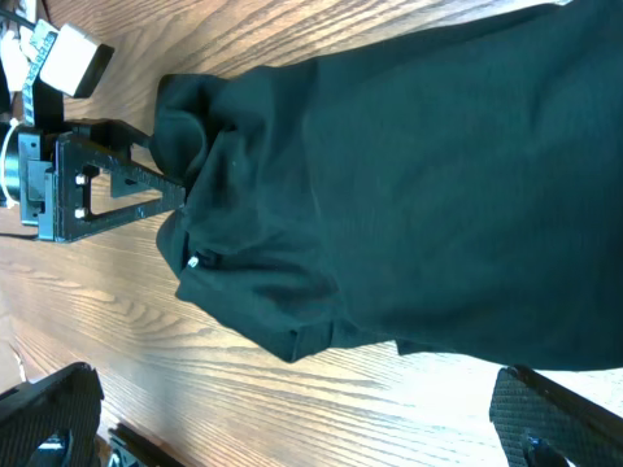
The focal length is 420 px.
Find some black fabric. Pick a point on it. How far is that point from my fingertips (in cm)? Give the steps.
Where the fingertips would meet: pixel (295, 386), depth ≈ 9.5 cm
Black fabric: pixel (408, 169), depth ≈ 22.5 cm
Forward = object depth − fingertip depth = 22.5 − 9.5 = 13.0 cm
Right of the fingertips ≈ 6.0 cm
Down from the fingertips ≈ -6.8 cm
Distance = √(forward² + right² + down²) = √(13.0² + 6.0² + (-6.8)²) = 15.9 cm
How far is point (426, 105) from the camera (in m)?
0.21
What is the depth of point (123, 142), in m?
0.35
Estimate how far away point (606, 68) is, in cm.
17.5
